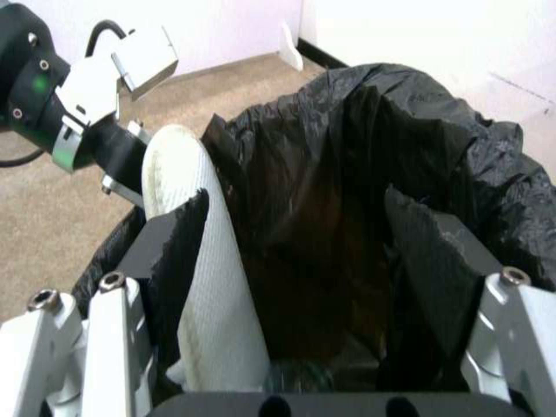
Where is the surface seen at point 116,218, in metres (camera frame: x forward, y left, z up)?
(0.606, 0.352, -0.015)

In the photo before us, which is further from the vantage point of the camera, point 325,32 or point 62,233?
point 325,32

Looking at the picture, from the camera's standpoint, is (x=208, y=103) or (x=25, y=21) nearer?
(x=25, y=21)

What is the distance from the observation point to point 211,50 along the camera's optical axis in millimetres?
1028

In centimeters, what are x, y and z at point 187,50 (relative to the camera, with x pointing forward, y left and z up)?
(97.2, 31.4, 41.1)

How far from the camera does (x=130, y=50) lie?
20.1 centimetres

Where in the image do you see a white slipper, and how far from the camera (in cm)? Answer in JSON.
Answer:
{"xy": [215, 278], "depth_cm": 18.3}

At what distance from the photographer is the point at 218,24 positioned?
3.286 feet

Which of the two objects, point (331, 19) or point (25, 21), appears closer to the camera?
point (25, 21)

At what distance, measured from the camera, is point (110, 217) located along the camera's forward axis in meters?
0.609

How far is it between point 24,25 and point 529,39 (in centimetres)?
98.2

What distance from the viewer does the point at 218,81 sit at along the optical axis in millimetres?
1034

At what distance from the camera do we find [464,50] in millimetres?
814

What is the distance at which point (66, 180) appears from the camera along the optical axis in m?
0.659

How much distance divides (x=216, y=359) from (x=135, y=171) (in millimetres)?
108

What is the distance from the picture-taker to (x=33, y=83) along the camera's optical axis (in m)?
0.172

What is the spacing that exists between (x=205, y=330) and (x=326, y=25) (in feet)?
3.848

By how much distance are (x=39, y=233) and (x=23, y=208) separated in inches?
3.25
